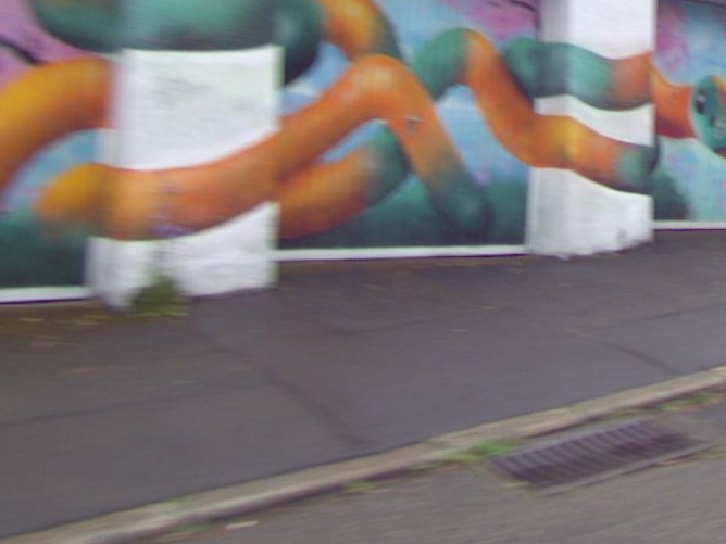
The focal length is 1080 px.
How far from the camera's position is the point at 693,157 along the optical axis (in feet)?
30.1

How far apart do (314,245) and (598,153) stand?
7.45ft

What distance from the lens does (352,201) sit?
24.8 feet

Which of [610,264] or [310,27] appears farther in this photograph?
[610,264]

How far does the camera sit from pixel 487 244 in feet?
26.9

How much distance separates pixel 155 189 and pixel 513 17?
3.10 meters

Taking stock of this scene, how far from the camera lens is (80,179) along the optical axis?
6.71 meters

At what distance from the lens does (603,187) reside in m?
8.16

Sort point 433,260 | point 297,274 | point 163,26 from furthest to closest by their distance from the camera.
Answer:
point 433,260 > point 297,274 > point 163,26

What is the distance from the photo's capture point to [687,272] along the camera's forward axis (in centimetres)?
740

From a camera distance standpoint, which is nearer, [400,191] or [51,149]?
[51,149]

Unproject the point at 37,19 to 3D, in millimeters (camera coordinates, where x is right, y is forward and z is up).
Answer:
(-1797, 6442, 1382)

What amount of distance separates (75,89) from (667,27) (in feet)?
15.9

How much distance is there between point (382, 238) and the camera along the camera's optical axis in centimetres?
772

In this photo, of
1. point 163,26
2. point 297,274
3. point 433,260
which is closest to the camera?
point 163,26

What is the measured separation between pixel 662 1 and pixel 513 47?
165cm

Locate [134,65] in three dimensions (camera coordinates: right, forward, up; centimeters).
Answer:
(-126, 632, 112)

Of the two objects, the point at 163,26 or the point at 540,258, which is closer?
the point at 163,26

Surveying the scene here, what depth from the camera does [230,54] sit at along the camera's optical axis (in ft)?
21.6

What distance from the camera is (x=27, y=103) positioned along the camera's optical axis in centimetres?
651

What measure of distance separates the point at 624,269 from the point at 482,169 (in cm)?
131

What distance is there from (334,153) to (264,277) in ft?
3.69

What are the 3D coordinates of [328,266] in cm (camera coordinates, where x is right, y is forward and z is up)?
(-20, 720, 4)
